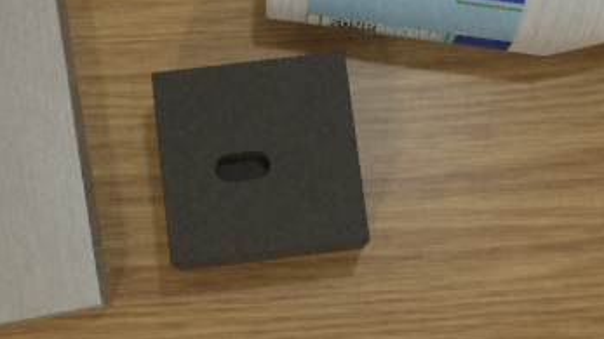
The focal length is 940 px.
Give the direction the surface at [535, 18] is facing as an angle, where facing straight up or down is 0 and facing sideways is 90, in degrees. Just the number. 47
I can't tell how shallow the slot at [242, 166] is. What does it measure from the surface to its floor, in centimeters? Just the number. 0.9
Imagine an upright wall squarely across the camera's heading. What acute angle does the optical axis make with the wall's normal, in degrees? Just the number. 80
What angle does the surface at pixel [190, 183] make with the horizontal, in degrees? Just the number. 0
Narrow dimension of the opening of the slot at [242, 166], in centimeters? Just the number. 1.0
